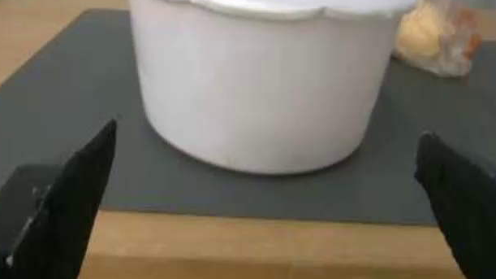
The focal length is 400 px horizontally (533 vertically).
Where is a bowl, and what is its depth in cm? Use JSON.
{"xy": [264, 54], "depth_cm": 23.7}
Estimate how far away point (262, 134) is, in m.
0.266
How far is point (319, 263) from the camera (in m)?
0.227
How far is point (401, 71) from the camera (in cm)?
47.3
